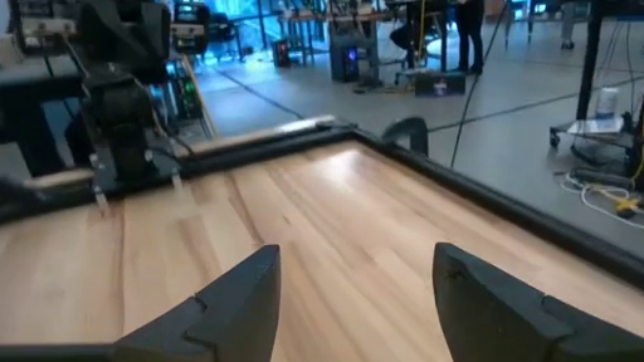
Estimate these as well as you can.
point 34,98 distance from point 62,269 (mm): 701
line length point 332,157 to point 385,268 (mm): 310
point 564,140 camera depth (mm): 2810
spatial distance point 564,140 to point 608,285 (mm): 2885
